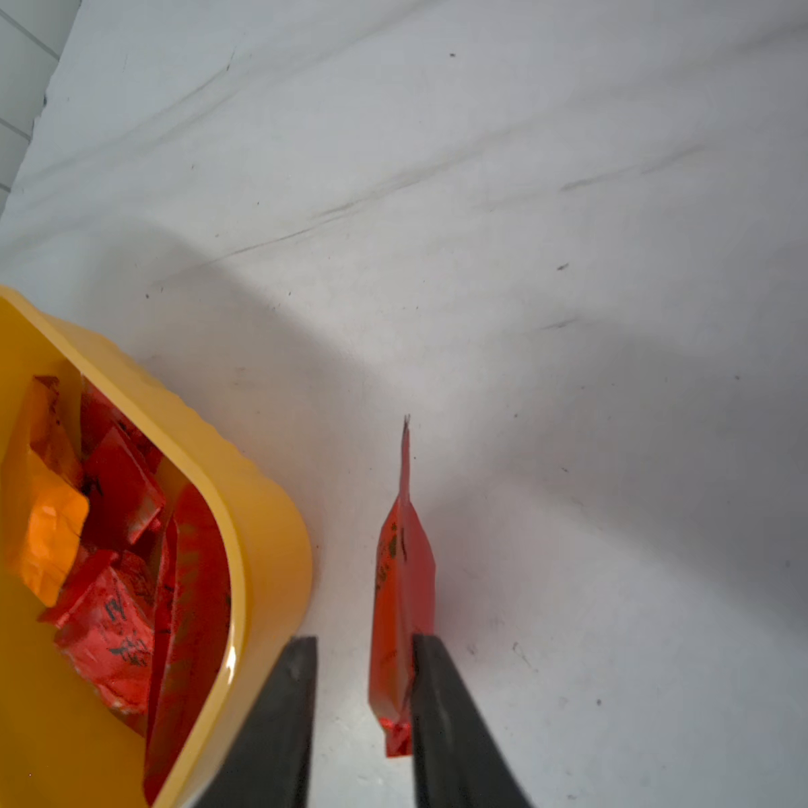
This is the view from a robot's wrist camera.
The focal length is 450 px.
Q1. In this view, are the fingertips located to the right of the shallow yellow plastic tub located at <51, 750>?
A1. yes

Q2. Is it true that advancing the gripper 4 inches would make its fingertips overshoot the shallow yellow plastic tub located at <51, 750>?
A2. yes

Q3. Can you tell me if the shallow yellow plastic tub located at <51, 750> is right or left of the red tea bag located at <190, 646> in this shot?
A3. left

